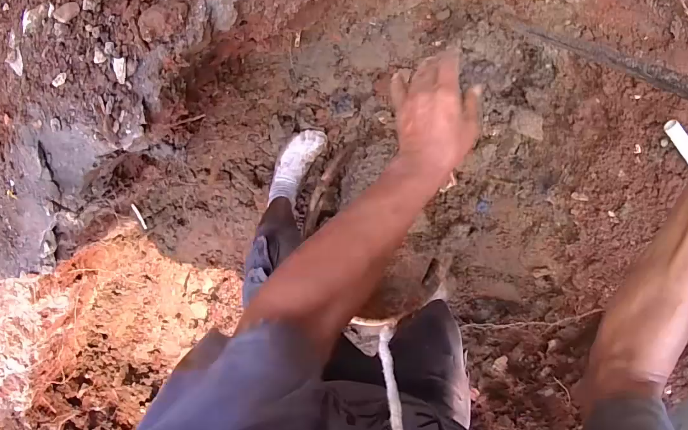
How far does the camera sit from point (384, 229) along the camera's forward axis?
0.347 metres

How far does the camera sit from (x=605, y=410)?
23.4 cm

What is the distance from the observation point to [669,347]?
0.230 metres

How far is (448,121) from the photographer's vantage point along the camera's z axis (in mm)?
366

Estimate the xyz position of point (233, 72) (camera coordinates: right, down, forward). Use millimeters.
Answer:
(-207, -243, 652)

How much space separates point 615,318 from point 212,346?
322 millimetres

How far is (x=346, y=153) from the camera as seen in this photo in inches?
38.11

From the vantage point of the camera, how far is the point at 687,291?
0.712 feet

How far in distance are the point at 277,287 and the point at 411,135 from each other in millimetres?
197

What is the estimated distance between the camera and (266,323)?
28.5 cm

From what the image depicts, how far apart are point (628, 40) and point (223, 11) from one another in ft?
2.300

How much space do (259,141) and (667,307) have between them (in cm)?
91.7

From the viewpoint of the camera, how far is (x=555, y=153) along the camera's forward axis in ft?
2.456

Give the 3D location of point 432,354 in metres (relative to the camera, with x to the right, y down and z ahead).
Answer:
(0.151, 0.258, 0.682)

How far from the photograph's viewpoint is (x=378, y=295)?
107.6 centimetres

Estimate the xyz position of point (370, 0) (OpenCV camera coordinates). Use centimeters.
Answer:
(3.1, -39.9, 66.4)
